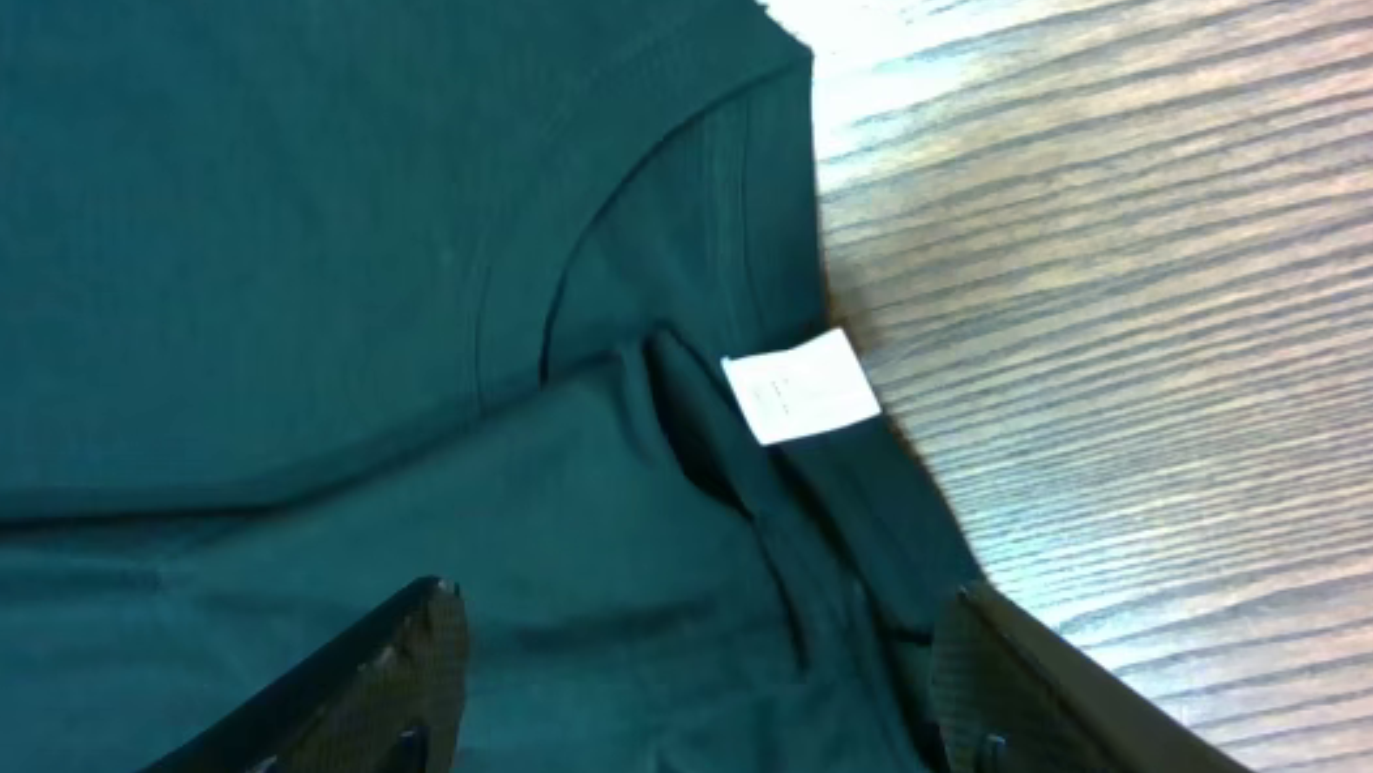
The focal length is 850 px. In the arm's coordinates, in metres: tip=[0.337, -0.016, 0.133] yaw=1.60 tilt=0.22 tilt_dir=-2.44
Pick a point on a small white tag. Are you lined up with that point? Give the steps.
Small white tag: pixel (800, 387)
Going straight down, the gripper lands at: (770, 314)
Offset right in the picture ≈ 0.008 m
Offset up in the picture ≈ -0.019 m
Picture right, in the arm's axes = (cos(yaw), sin(yaw)) = (cos(1.60), sin(1.60)) = (-0.029, 1.000)
Picture up, in the arm's axes = (-sin(yaw), cos(yaw)) = (-1.000, -0.029)
Move = offset right × picture right + offset up × picture up = 0.008 × (-0.029, 1.000) + (-0.019) × (-1.000, -0.029) = (0.019, 0.009) m
Target = tip + move = (0.337, -0.016) + (0.019, 0.009) = (0.356, -0.007) m
Length of the move = √(0.019² + 0.009²) = 0.021 m
Lined up (within 0.02 m)? 0.021 ≥ 0.02, so no
